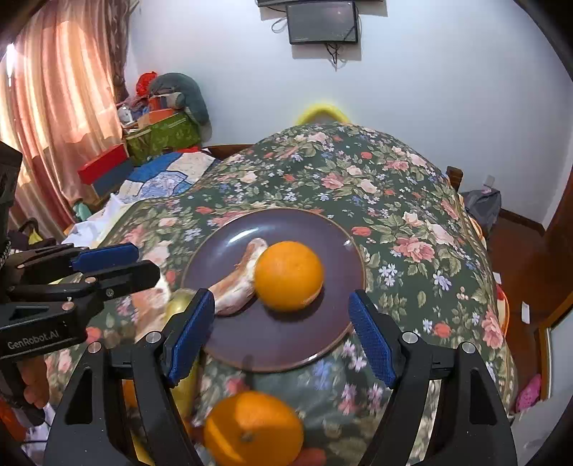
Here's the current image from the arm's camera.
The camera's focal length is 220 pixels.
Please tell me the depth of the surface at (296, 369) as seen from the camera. 162 mm
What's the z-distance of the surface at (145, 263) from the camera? 118 mm
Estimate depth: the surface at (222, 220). 331 mm
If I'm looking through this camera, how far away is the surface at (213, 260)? 254 mm
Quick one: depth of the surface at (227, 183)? 438 mm
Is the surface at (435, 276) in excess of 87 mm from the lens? Yes
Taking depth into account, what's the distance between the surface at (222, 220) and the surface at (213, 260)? 94 mm
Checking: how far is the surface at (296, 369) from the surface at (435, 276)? 187 mm
